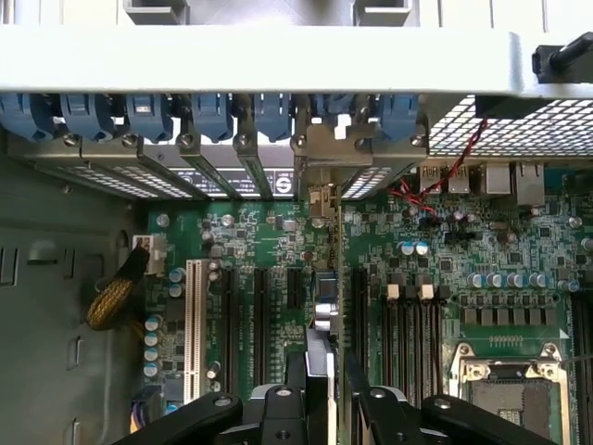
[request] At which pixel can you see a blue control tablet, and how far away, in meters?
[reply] Not in the image.
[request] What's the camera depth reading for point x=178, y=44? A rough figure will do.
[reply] 0.09 metres.
